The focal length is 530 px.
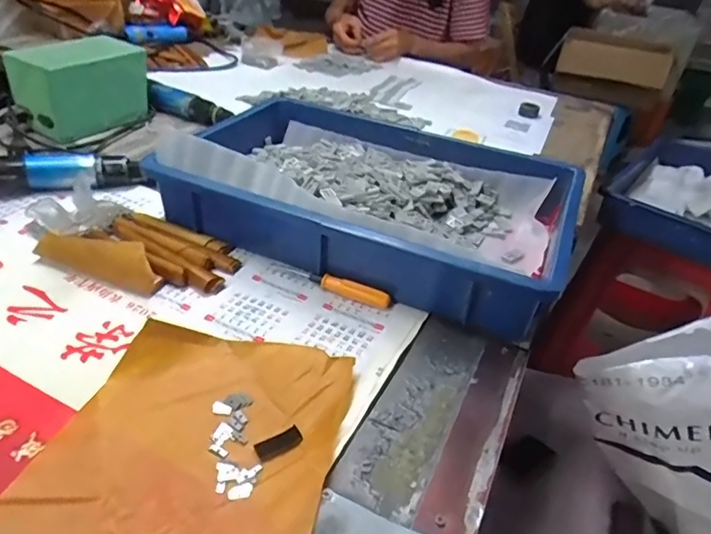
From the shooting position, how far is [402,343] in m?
0.469

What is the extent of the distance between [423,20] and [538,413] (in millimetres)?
1084

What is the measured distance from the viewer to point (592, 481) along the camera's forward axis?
39.22 inches

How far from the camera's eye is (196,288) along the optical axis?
0.505 metres

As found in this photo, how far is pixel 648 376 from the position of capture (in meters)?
0.667

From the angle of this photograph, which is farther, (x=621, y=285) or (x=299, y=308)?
(x=621, y=285)

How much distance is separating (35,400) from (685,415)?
0.711 meters

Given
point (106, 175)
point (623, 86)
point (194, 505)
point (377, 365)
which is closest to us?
point (194, 505)

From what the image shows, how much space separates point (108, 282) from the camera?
50.0 cm

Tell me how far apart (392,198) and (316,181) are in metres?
0.085

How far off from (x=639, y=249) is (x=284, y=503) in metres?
0.933

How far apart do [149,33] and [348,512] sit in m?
1.103

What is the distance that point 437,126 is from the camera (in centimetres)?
122.0

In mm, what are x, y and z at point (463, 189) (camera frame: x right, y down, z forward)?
(134, -97, 662)

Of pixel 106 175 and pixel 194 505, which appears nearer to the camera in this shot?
pixel 194 505

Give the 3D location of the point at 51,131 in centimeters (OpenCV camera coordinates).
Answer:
(-42.3, -18.9, 73.8)

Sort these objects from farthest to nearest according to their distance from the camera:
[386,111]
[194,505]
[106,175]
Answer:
[386,111], [106,175], [194,505]

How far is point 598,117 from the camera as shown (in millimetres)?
1109

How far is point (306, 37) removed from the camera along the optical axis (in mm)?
1434

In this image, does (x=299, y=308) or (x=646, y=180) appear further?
(x=646, y=180)

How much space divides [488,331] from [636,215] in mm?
646

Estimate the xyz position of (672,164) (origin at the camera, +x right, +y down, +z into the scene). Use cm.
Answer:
(71.3, -23.1, 119.2)

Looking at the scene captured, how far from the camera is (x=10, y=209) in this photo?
23.28 inches
